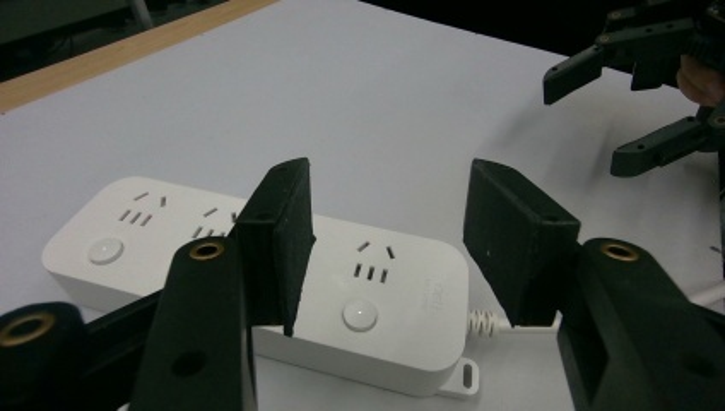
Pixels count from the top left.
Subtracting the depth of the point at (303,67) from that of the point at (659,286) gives -12.2 inches.
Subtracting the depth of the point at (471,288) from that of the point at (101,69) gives 6.7 inches.
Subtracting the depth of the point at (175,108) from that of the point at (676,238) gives -3.1 inches.
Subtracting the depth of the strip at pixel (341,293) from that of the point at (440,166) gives 4.3 inches.
